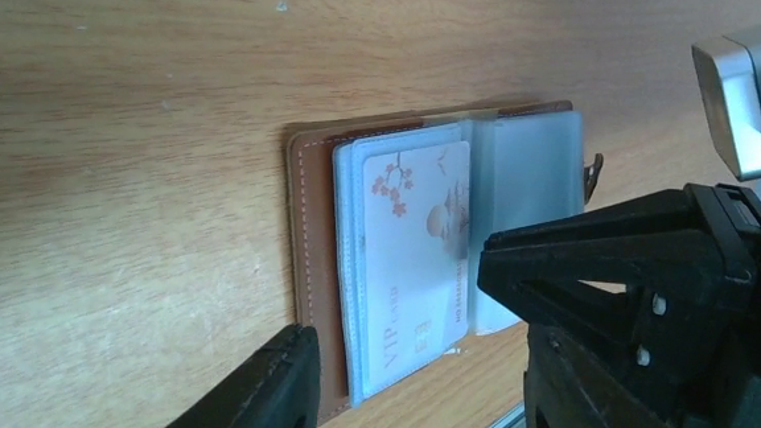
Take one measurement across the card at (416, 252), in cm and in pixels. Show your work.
Actual span: about 8.7 cm
Edge pixels: (416, 149), (416, 369)
Span in the image = 369 - 149 = 220 px
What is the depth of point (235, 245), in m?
0.151
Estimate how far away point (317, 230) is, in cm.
16.3
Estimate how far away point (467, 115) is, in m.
0.213
